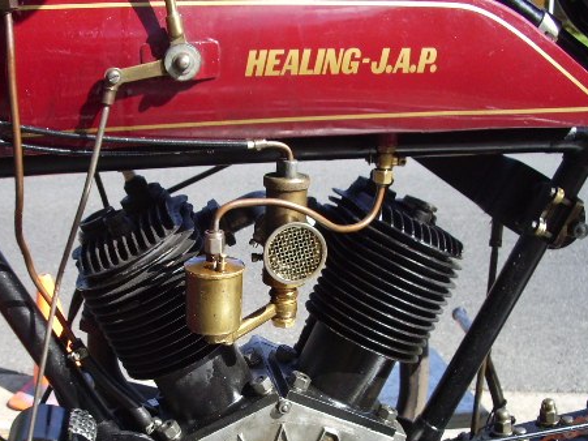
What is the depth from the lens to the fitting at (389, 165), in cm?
71.5
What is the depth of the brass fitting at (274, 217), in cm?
71.7
